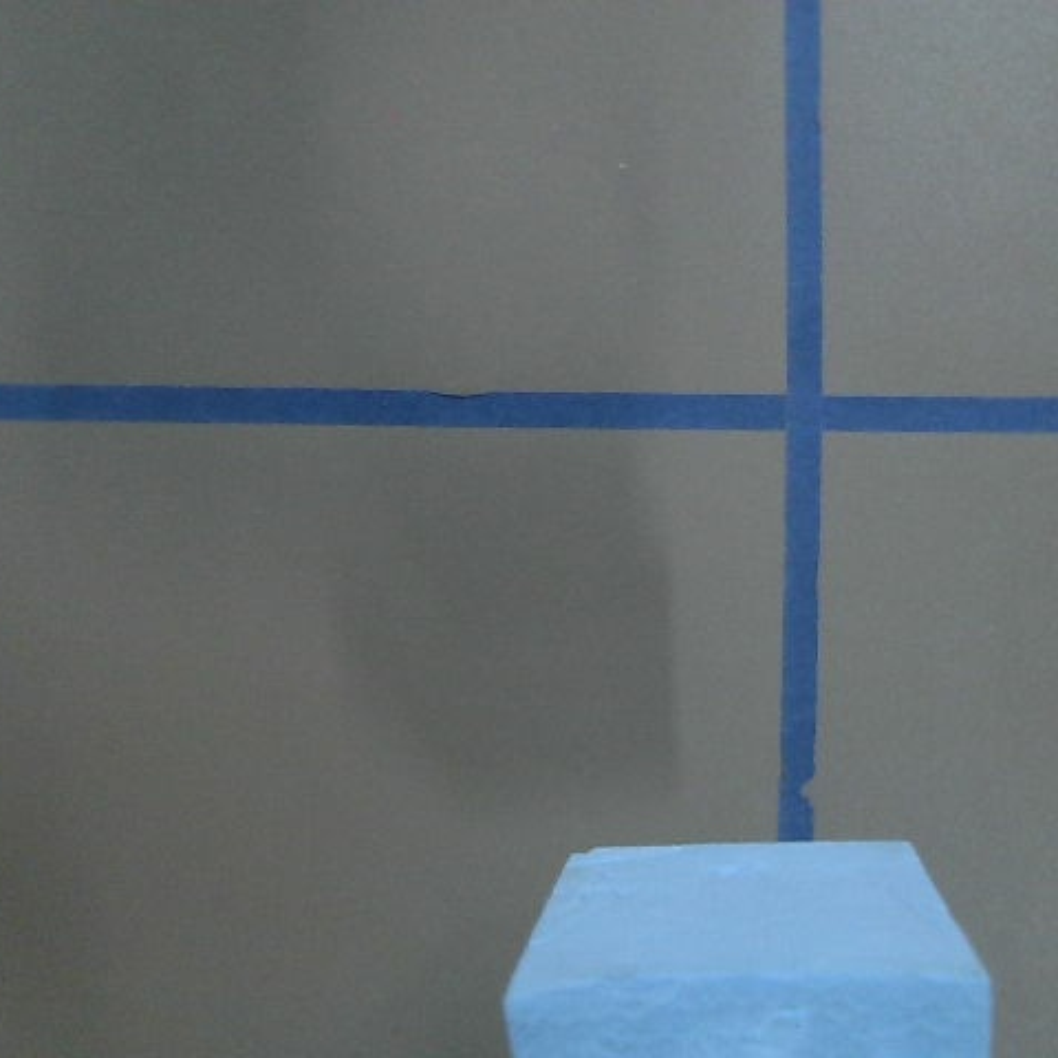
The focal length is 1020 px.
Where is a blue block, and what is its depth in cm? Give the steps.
Location: (821, 948)
Endpoints: (527, 949), (970, 949)
Apparent span = 970 − 527 = 443 px
Real span ≈ 6.1 cm
Depth = focal length × real span / apparent span = 1020 × 6.1 / 443 = 14.0 cm
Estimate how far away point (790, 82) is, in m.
0.28
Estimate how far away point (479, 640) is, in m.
0.28
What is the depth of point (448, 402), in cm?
27.8
